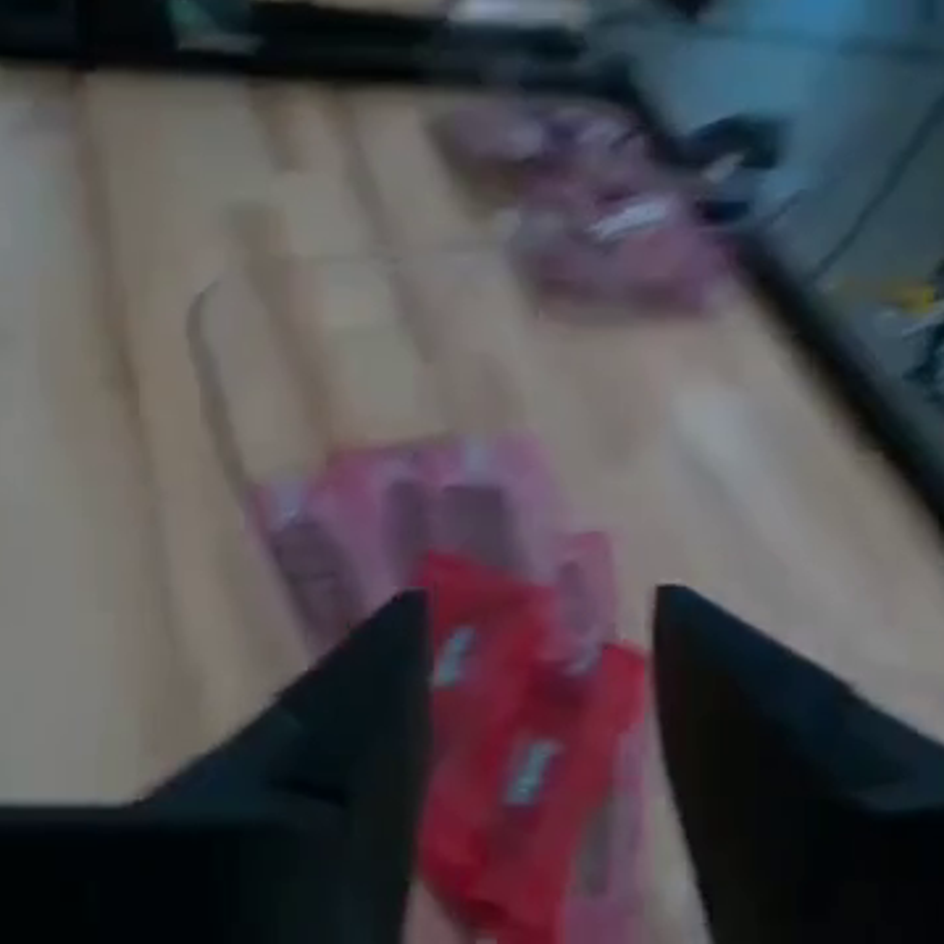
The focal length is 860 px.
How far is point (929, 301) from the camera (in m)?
2.22
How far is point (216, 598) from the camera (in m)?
0.33
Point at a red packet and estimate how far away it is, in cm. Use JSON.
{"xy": [587, 698], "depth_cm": 31.7}
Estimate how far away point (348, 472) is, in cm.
37.3
